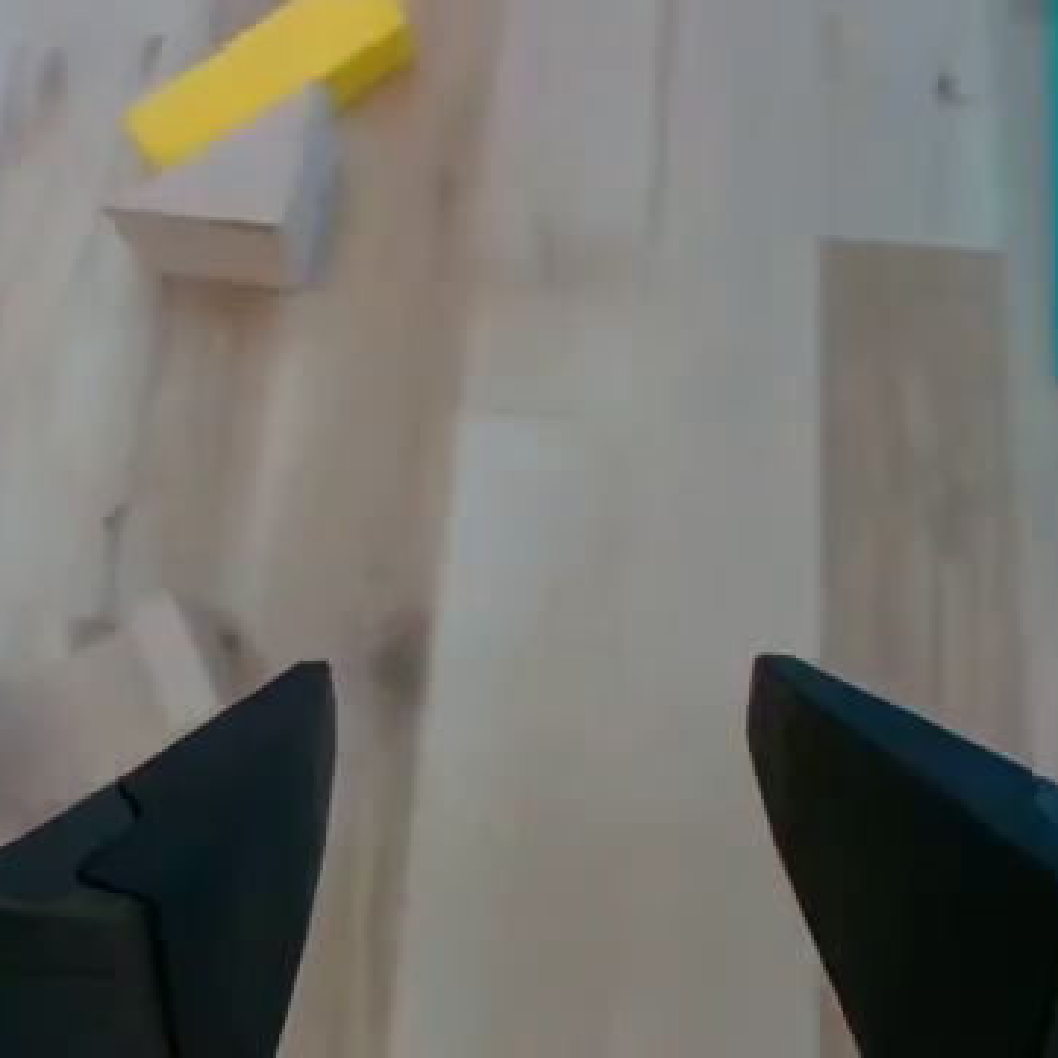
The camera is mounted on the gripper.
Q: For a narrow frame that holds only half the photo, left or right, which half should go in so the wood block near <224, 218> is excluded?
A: Right.
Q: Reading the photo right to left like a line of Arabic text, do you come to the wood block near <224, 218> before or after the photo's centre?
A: After.
